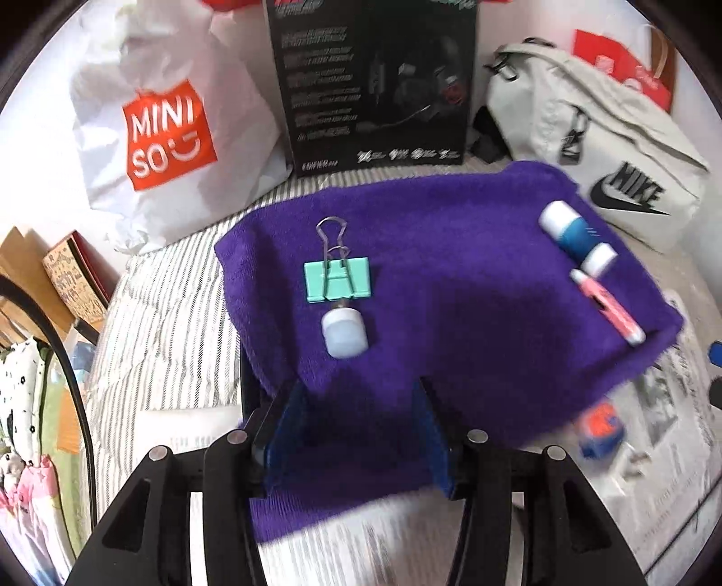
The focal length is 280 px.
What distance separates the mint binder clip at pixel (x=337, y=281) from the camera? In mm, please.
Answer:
182 mm
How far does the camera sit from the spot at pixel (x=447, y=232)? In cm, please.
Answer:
21.7 cm
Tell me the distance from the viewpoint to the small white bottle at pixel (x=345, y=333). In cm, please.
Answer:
15.3 cm
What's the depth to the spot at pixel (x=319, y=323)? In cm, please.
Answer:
17.5 cm
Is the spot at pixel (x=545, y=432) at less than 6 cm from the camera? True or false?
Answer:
false
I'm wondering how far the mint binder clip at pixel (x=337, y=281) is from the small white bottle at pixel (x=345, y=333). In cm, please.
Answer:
4.4 cm
